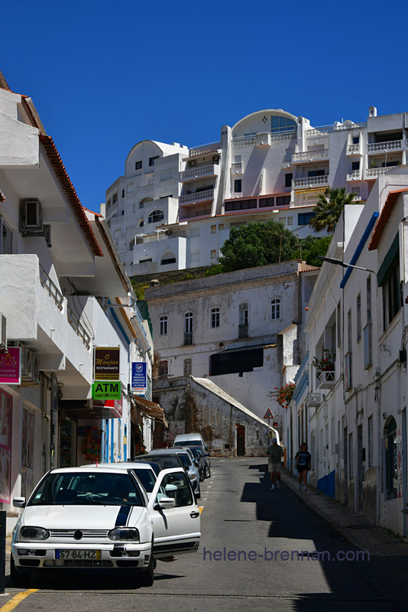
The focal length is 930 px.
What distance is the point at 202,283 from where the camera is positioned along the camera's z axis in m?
73.8

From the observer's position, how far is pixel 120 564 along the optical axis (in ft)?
35.2

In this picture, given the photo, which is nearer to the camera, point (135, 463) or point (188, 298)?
point (135, 463)

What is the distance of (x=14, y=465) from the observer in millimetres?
19531

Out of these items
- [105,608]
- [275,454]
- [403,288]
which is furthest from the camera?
[275,454]

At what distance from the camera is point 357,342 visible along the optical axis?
24.5 metres

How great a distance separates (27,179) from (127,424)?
2507cm

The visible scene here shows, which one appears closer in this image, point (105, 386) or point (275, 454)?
point (105, 386)

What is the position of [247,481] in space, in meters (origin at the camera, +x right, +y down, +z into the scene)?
(1.72, 6.99, 37.16)

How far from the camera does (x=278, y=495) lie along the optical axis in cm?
3000

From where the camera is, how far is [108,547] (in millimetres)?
10664

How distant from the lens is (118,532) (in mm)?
10844

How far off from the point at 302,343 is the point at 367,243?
43.6m

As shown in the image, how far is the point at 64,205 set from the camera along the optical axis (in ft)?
62.3

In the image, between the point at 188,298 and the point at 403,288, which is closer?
the point at 403,288

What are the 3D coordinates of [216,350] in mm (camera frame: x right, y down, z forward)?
(967, 3430, 71562)

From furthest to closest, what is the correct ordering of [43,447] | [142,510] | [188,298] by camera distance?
1. [188,298]
2. [43,447]
3. [142,510]

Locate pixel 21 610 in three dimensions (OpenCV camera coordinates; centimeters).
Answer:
(-180, 299, 915)

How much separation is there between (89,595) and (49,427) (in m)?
13.8

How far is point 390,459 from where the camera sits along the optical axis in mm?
19359

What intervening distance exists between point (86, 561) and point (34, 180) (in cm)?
920

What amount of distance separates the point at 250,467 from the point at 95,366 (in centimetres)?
2454

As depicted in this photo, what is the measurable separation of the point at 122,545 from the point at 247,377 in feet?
186
